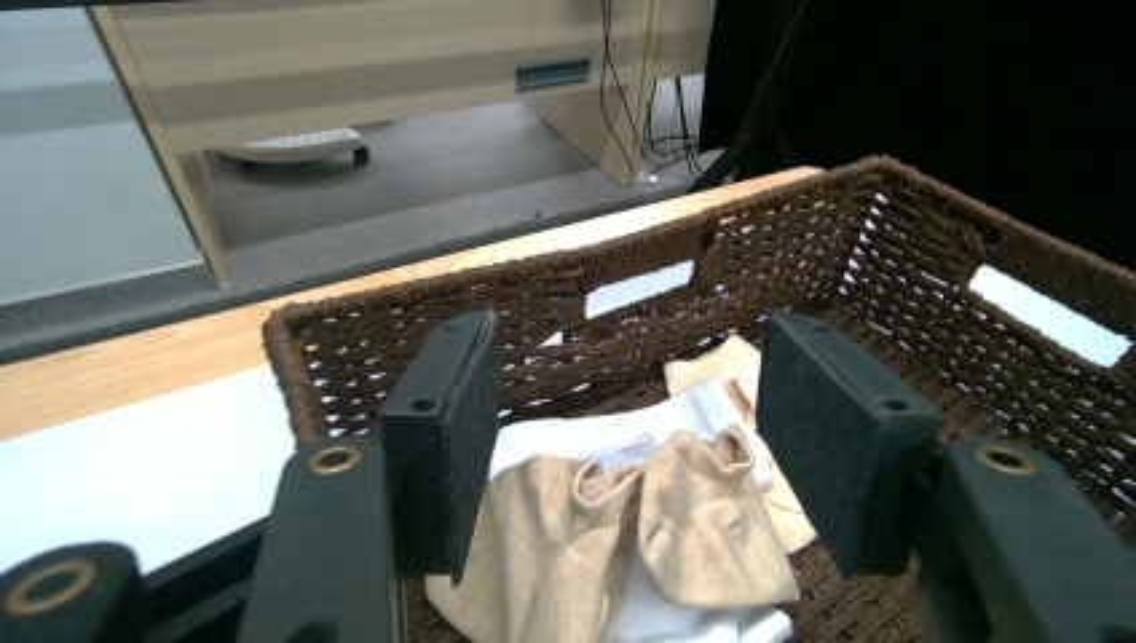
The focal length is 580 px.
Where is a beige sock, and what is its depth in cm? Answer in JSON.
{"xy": [716, 561], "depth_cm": 24.2}
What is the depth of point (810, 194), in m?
0.364
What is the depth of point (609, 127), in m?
1.779
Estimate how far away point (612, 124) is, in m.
1.729
